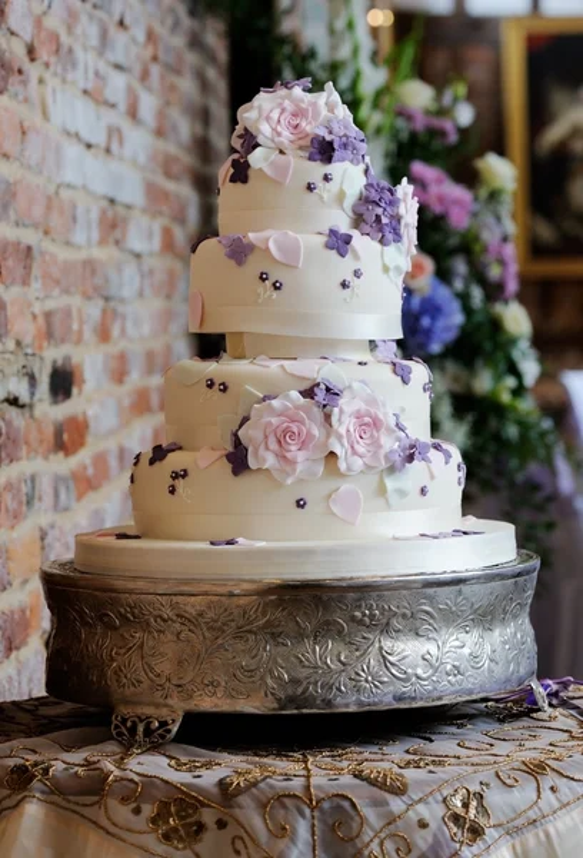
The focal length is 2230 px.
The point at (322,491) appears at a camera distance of 2.0 m.
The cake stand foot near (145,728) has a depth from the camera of 1.9 m.
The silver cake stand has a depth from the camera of 1.9 m.
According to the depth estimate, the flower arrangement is 4.0 m from the camera.
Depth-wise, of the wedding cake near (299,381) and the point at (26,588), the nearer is the wedding cake near (299,381).
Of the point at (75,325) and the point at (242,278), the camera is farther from the point at (75,325).
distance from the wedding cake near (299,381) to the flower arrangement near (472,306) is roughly 2.0 m
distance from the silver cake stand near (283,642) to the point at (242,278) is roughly 0.4 m
